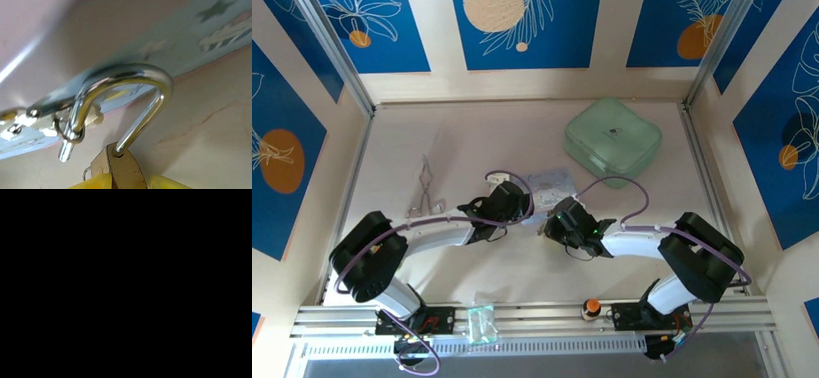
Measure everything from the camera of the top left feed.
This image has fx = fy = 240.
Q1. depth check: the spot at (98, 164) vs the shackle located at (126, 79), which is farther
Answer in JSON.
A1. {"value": "spot at (98, 164)"}

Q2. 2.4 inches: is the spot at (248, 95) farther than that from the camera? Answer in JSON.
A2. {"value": true}

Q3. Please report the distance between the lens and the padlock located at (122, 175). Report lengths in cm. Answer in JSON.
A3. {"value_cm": 9.5}

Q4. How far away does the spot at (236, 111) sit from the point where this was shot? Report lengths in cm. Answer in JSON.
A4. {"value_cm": 8.1}

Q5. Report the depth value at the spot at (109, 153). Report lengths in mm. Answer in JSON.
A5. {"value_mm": 101}

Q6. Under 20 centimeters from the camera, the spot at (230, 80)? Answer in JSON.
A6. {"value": true}

